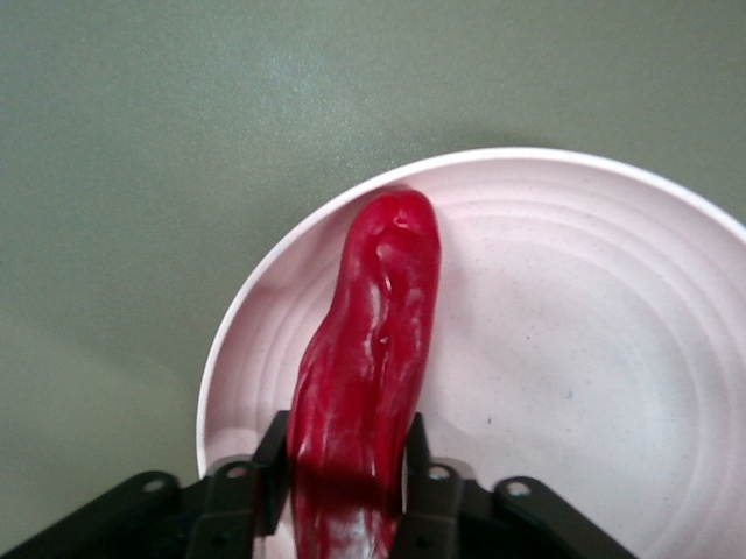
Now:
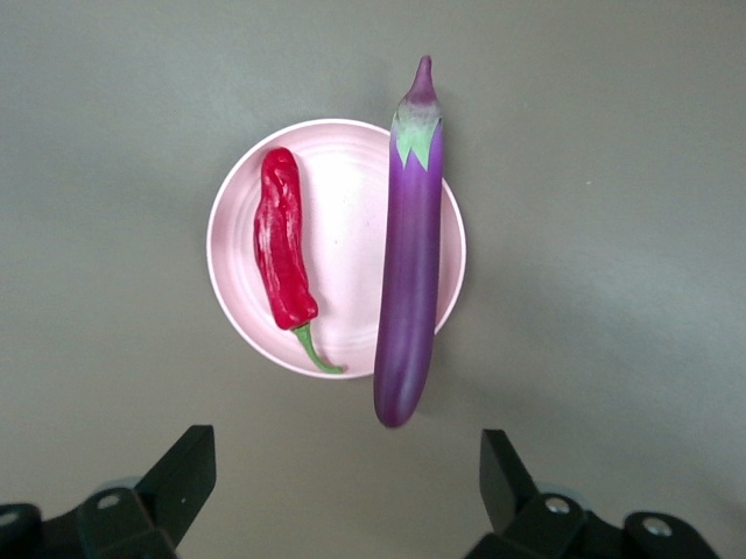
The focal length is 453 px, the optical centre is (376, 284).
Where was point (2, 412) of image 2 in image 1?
out of view
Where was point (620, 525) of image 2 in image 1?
on the gripper
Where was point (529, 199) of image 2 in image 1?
out of view
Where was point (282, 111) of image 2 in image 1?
[424, 107]
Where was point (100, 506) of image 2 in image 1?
on the gripper
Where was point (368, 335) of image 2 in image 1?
out of view
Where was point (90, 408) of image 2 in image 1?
out of view
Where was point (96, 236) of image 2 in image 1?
out of view
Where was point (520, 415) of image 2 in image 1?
out of view
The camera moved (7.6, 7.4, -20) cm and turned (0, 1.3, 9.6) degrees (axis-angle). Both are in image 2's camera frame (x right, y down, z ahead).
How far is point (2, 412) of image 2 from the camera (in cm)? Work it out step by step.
Same point in image 1: out of view, so can't triangulate
Depth ≈ 40.9 cm
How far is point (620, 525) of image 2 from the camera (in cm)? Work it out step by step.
Same point in image 1: it moves with the camera, so can't triangulate
Depth ≈ 37.9 cm
